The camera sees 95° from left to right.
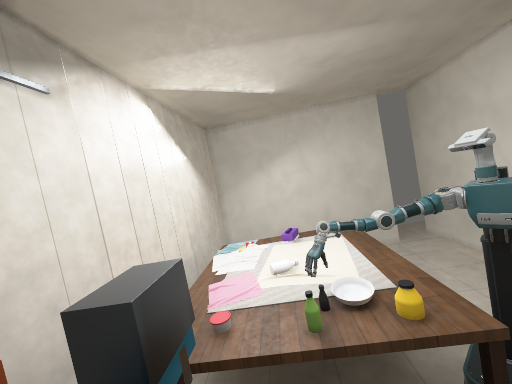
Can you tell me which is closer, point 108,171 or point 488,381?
point 488,381

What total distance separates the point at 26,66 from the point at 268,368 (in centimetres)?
242.0

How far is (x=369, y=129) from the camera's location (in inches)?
148.63

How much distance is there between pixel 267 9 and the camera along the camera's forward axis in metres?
1.41

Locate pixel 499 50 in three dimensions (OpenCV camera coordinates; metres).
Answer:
(2.398, -1.393, 2.307)

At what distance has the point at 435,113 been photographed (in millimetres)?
3344

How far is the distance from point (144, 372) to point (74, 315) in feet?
0.68

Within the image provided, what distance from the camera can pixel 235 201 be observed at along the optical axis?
406.8 cm

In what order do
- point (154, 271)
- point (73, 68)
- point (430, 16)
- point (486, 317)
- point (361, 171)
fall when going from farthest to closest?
point (361, 171), point (430, 16), point (73, 68), point (486, 317), point (154, 271)

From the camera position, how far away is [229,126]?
3.98 meters

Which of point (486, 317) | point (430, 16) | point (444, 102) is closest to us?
point (486, 317)

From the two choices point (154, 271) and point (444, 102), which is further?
point (444, 102)

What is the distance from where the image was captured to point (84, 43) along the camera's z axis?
1395 mm

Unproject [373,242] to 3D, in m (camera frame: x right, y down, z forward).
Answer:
(1.029, 0.442, 2.052)

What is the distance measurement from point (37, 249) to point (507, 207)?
2.08m

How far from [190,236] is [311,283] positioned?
1.57 meters

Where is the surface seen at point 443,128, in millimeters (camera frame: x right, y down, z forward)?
(2597, -879, 3245)

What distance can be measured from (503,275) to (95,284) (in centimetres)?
215.8

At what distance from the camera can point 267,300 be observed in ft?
4.65

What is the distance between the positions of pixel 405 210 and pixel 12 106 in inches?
76.15

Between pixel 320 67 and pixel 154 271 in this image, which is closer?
pixel 154 271

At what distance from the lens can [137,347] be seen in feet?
1.73

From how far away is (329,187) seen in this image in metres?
3.90
